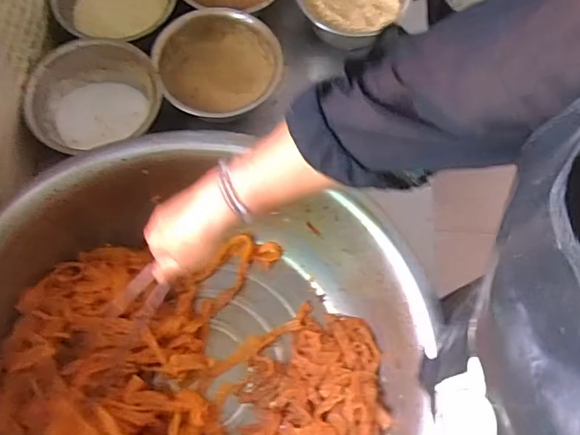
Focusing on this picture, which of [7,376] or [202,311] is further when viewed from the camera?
[202,311]

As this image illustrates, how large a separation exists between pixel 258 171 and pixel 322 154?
65mm

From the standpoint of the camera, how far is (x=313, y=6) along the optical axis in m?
0.813

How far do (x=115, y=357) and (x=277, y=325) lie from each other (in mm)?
212

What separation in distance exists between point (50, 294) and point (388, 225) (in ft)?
1.376

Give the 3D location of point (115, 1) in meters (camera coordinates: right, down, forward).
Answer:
(-0.281, -0.350, 0.831)

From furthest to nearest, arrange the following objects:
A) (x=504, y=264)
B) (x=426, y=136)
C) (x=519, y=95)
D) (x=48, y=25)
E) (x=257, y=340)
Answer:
(x=48, y=25) → (x=257, y=340) → (x=426, y=136) → (x=519, y=95) → (x=504, y=264)

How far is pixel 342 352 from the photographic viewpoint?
661 mm

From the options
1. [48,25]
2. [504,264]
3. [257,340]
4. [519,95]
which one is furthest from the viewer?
[48,25]

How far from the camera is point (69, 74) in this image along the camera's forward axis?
769 mm

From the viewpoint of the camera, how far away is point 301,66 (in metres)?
0.889

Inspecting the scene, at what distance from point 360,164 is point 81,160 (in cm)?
36.3

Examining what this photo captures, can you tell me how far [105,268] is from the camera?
649mm

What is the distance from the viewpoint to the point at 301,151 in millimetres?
409

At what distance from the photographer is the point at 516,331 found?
0.231 meters

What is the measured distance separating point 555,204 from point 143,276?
17.15 inches

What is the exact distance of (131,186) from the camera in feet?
2.098

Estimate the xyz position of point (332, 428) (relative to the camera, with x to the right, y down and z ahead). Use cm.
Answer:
(5.0, 24.6, 60.0)

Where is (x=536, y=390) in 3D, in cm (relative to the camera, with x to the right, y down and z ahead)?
(10.4, 7.3, 21.7)

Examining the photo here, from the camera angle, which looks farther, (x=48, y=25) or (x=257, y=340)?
(x=48, y=25)

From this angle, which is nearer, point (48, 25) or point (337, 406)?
point (337, 406)

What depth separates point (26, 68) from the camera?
2.329ft

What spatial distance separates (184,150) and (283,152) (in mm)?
226
